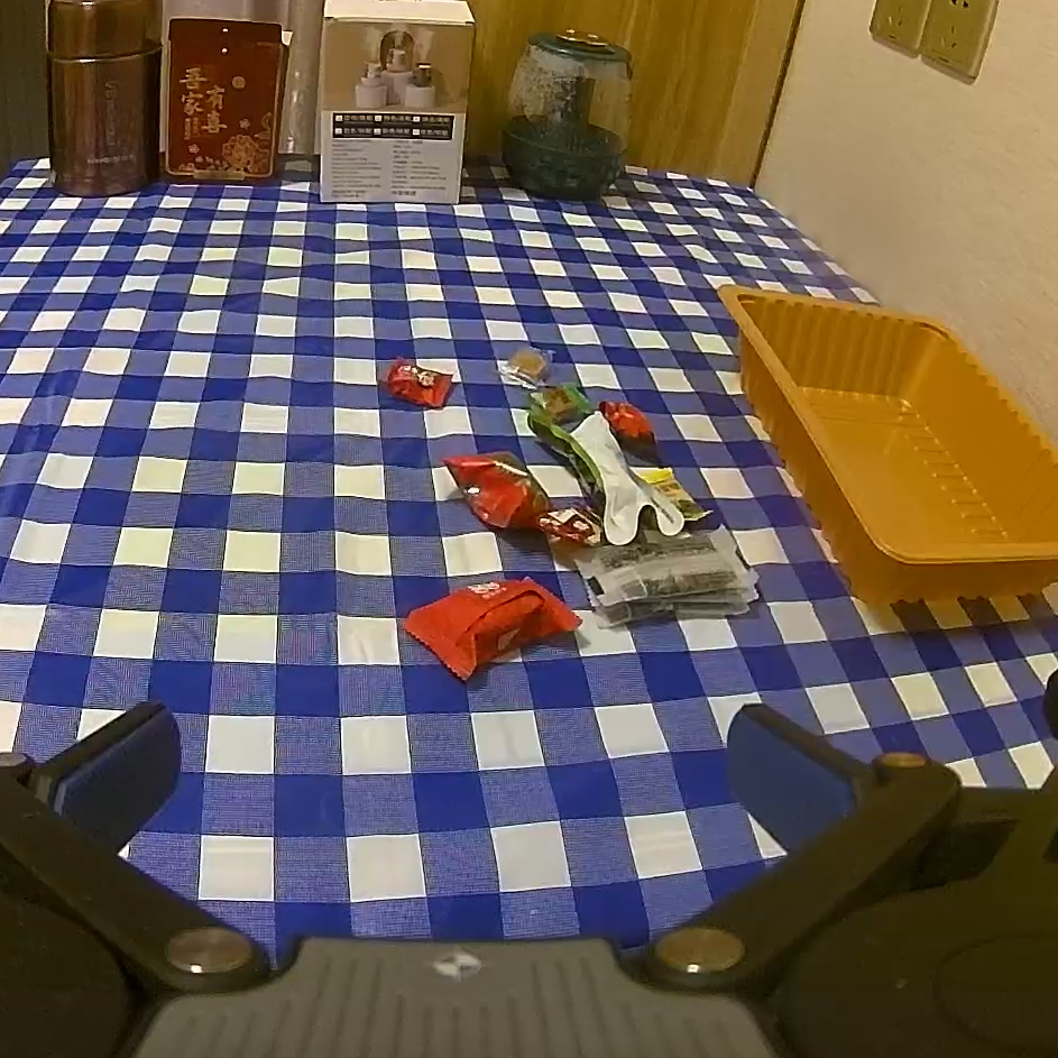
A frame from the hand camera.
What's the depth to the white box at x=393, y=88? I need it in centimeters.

approximately 69.0 centimeters

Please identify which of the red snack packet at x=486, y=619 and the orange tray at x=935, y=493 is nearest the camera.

the red snack packet

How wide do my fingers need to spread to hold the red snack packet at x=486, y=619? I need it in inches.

approximately 1.3 inches

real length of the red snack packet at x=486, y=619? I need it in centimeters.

approximately 6.0 centimeters

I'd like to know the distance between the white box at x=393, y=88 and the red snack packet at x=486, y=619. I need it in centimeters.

approximately 54.2 centimeters

